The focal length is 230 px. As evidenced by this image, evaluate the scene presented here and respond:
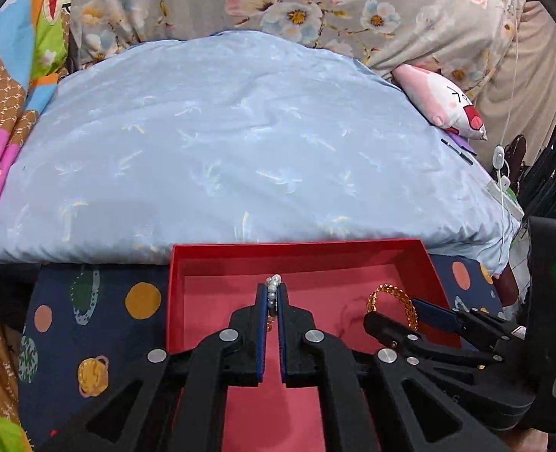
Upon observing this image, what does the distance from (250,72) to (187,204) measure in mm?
443

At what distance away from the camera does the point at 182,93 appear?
13.40 inches

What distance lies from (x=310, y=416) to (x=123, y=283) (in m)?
0.200

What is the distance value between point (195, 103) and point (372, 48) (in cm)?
82.1

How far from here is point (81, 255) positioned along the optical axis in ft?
0.501

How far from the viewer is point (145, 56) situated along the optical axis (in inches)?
18.47

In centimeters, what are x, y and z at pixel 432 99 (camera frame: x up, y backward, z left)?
(45.1, -60.9, -55.4)

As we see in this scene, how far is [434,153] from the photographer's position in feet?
1.459

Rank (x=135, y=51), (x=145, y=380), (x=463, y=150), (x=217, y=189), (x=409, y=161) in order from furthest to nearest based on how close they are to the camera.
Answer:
(x=463, y=150) > (x=135, y=51) > (x=409, y=161) > (x=217, y=189) > (x=145, y=380)

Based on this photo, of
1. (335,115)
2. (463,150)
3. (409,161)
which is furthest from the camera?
(463,150)

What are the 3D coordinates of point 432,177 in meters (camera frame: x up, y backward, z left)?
(0.089, -0.355, -0.283)

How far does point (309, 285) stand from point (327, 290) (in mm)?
18

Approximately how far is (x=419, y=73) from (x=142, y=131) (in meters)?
0.957

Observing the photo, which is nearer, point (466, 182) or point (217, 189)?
point (217, 189)

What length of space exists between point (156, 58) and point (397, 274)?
0.755 metres

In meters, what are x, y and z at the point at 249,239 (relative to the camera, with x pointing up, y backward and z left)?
(-0.011, -0.192, 0.024)

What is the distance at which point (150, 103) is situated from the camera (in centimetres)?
30.3

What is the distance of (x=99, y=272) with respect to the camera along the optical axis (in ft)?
0.579

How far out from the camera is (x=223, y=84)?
0.395 meters

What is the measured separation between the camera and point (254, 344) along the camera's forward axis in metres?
0.074

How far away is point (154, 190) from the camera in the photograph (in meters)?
0.201

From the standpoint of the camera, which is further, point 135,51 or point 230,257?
point 135,51

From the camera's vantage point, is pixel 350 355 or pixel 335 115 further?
pixel 335 115
